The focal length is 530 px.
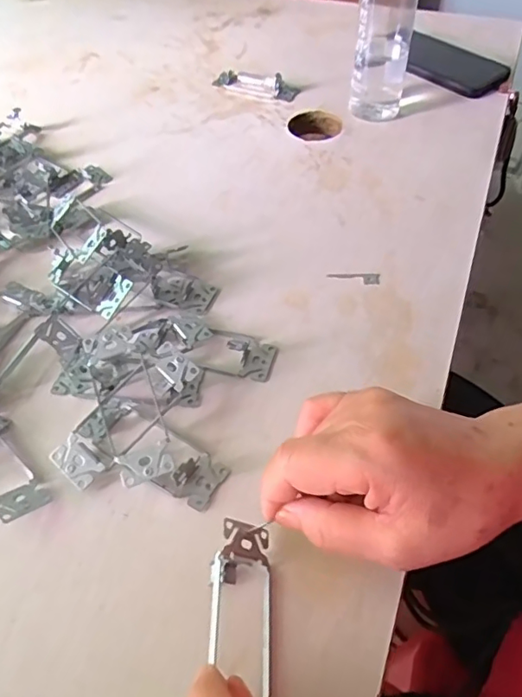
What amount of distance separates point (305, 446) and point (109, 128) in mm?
471

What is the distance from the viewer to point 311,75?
26.75 inches

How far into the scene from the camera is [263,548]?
0.304 m

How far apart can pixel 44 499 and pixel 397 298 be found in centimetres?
29.5

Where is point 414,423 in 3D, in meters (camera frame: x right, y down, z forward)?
(0.075, 0.036, 0.256)

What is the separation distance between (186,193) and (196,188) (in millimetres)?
12

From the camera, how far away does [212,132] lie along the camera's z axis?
0.581 meters

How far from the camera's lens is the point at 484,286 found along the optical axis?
4.391 feet

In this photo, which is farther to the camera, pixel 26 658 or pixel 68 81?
pixel 68 81

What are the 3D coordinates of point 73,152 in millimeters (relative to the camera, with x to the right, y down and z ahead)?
(-199, -207, 557)

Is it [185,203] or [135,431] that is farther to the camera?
[185,203]

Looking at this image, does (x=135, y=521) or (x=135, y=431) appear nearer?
(x=135, y=521)

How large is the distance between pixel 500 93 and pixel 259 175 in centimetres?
29.8

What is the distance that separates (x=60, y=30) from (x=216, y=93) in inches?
11.20

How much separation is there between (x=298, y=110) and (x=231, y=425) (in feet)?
1.311

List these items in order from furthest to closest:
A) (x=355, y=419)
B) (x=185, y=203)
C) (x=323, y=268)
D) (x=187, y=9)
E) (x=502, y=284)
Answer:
(x=502, y=284)
(x=187, y=9)
(x=185, y=203)
(x=323, y=268)
(x=355, y=419)

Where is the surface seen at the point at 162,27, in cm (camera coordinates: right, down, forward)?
(-13.6, -44.4, 72.7)

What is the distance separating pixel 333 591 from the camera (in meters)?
0.292

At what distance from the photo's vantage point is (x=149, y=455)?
0.328 metres

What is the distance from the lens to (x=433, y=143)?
0.544 meters

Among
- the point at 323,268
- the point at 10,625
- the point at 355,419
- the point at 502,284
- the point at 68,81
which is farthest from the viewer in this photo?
the point at 502,284

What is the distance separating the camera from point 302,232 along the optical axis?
0.473m

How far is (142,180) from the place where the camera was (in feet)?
1.714
